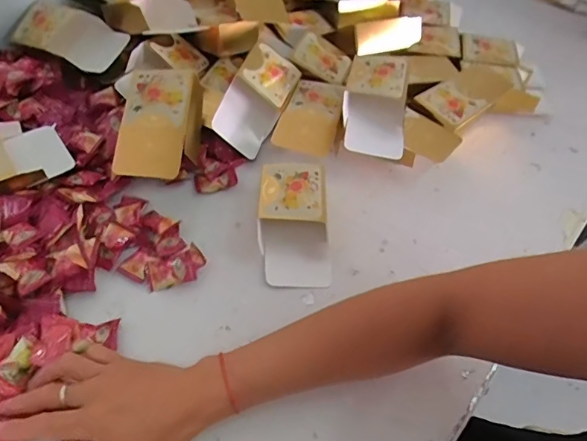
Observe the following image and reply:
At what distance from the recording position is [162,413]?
35.6 centimetres

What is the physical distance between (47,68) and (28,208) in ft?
0.730

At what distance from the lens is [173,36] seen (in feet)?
2.068

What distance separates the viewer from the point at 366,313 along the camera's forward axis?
14.21 inches

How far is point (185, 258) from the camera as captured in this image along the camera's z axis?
18.59 inches

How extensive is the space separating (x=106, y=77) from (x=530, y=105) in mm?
573

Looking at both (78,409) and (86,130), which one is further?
(86,130)

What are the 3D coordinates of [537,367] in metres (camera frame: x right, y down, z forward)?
(0.166, 0.100, 0.318)

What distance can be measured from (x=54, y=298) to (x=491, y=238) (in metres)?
0.469

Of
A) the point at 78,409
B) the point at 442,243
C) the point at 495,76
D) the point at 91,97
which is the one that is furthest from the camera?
the point at 495,76

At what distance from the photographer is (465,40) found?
0.715m

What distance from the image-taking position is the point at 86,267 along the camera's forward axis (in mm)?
450

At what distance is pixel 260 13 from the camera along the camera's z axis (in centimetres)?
65.8

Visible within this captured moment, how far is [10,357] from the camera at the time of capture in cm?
39.5

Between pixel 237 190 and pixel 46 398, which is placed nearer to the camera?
pixel 46 398

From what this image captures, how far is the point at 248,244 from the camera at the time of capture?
1.640ft

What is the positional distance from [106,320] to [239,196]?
19.6cm

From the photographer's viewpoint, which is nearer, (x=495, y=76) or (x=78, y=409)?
(x=78, y=409)

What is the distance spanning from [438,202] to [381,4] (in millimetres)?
358

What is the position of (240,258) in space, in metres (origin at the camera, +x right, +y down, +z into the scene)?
(-0.056, 0.040, 0.489)

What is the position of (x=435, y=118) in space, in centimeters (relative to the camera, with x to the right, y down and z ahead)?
(18.2, -13.1, 60.0)

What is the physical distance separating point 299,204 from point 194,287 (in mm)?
136

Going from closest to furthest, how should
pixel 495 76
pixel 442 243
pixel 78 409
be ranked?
pixel 78 409, pixel 442 243, pixel 495 76
